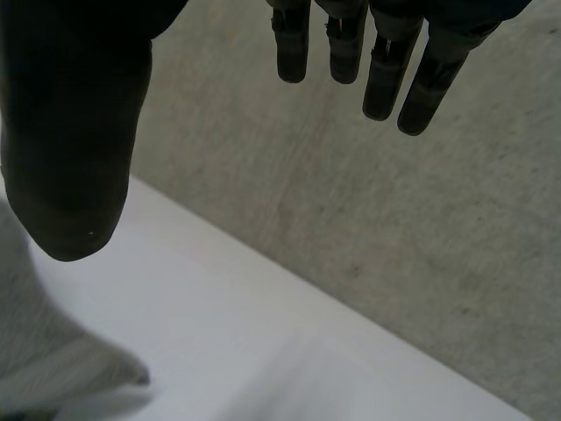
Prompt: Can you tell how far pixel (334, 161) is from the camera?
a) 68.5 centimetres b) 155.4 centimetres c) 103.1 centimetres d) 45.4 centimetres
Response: a

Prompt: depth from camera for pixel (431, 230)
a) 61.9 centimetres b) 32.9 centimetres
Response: a

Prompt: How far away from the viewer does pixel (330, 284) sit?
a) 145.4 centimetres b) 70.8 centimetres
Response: b

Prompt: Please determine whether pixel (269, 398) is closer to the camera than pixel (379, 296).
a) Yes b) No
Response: a

